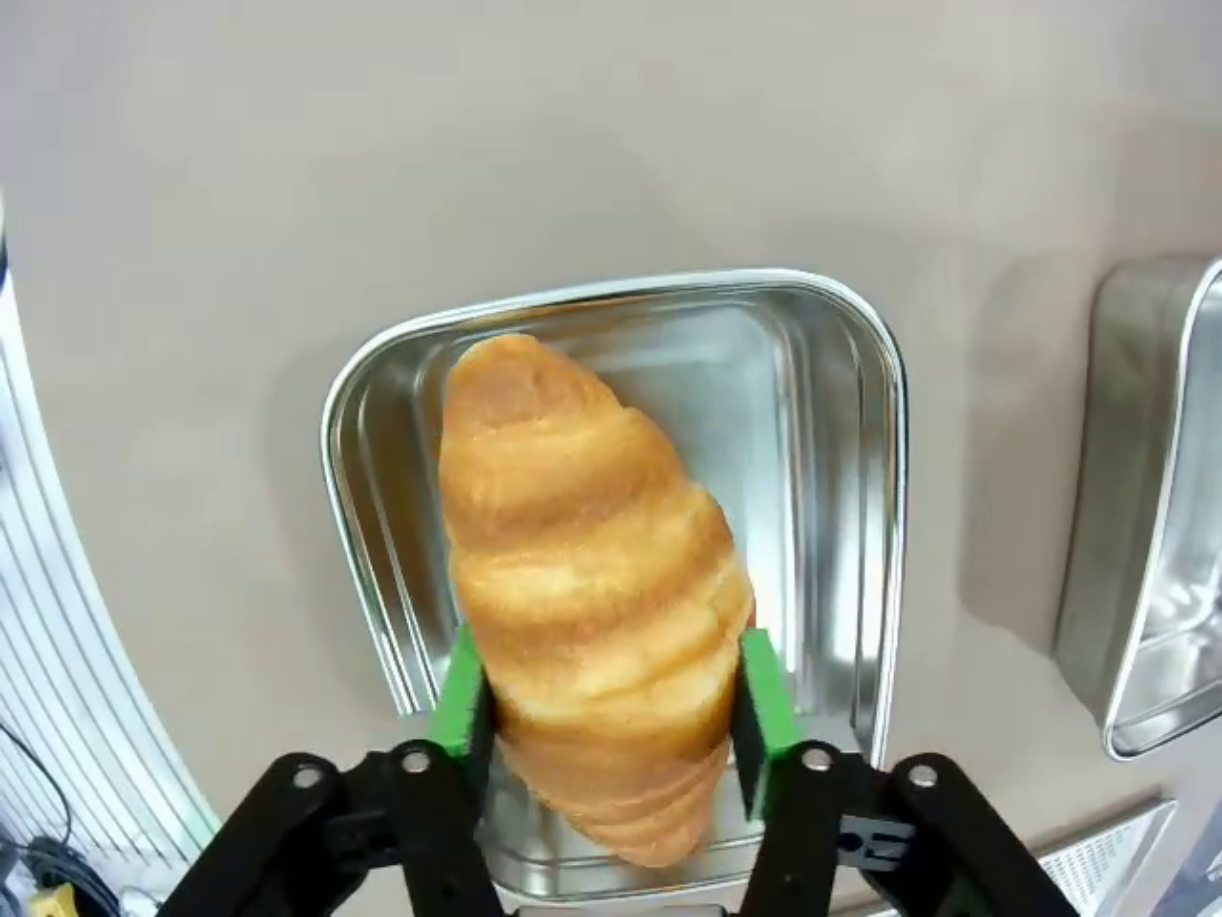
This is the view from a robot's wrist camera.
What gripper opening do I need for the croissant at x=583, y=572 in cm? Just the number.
5.2
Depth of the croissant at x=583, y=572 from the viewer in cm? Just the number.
11.2
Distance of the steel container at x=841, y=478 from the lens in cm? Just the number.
18.1
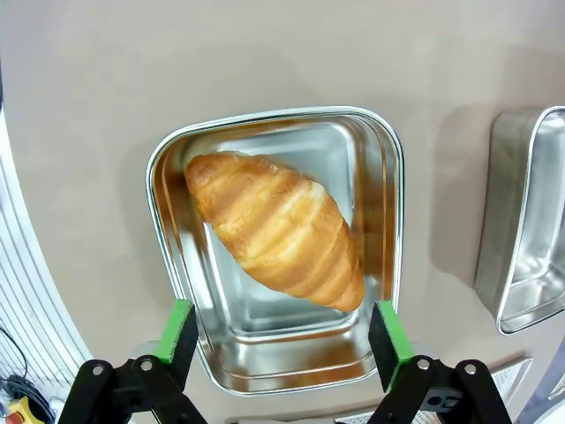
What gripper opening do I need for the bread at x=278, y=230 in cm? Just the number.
6.6
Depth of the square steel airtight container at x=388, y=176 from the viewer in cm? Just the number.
16.2
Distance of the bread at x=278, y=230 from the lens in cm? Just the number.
16.9
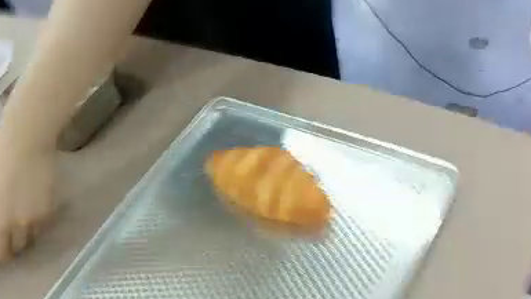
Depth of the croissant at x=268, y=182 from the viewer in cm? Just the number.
45.6
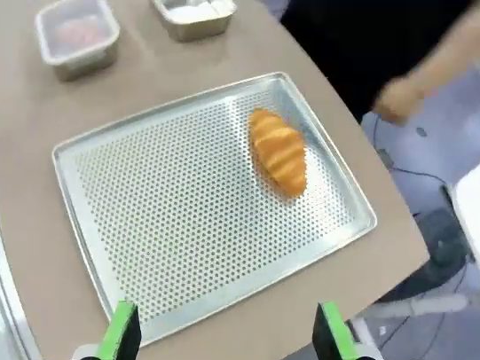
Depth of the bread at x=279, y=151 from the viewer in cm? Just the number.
42.7
